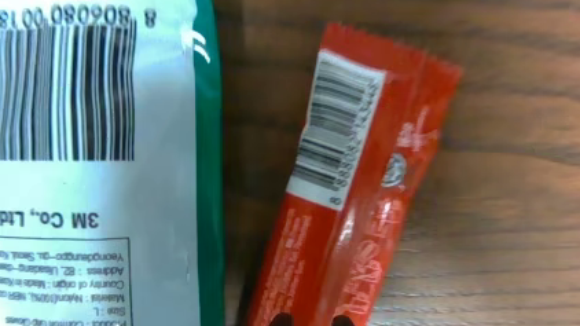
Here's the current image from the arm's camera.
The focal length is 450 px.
How far off is the surface at <362, 271> from whoever took this picture in millimetres? Format: JSON

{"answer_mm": 104}

Please determine how far apart the surface at <337, 266> and the surface at <250, 129> are. Report lengths in millimetres. Format: JSON

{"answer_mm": 39}

Range to the surface at <502, 136> in millimetres? Format: JSON

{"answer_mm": 108}

What is the distance between the camera and the surface at <250, 129> in millimetres? Format: JSON

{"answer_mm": 111}

Let me know the depth of the surface at <402, 134>. Report lengths in millimetres. Format: JSON

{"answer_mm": 101}

